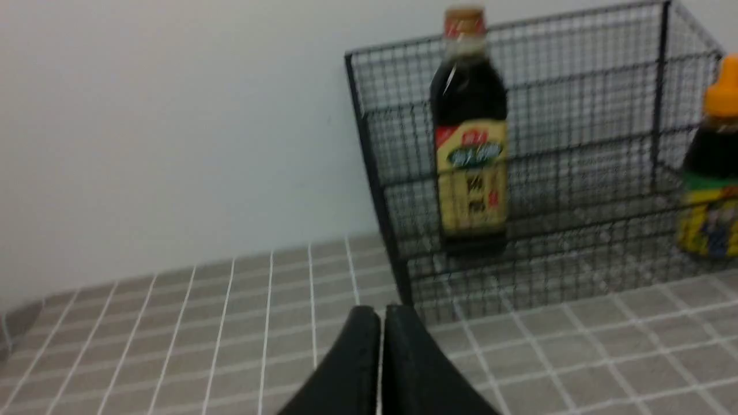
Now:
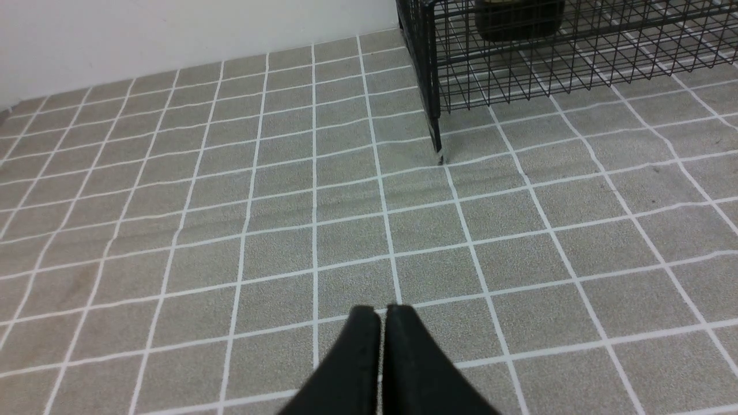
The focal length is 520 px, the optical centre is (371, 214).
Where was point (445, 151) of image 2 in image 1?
hidden
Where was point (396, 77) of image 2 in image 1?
[379, 274]
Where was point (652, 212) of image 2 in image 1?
[591, 407]
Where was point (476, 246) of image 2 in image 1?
out of view
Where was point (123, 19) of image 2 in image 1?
[152, 227]
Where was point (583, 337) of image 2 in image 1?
out of view
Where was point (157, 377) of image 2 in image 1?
out of view
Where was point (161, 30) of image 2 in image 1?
[183, 235]
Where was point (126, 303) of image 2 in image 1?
out of view
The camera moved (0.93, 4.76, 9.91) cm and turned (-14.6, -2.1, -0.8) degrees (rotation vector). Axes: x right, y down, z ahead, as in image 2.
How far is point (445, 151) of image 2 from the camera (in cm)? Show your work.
In image 1: hidden, so can't triangulate
Depth by eye ≈ 38.7 cm
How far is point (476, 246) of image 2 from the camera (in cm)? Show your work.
In image 1: out of view, so can't triangulate
Depth by eye ≈ 31.5 cm
